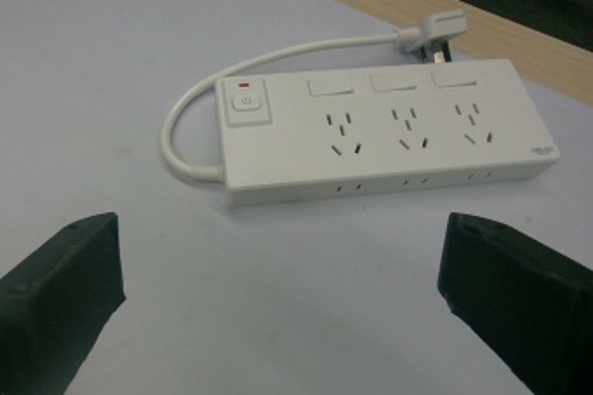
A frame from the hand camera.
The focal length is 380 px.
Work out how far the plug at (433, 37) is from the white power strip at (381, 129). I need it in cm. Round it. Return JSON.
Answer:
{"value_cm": 9}
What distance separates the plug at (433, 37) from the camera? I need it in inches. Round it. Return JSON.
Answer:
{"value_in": 11}
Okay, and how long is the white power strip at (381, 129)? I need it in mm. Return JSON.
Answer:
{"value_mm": 246}
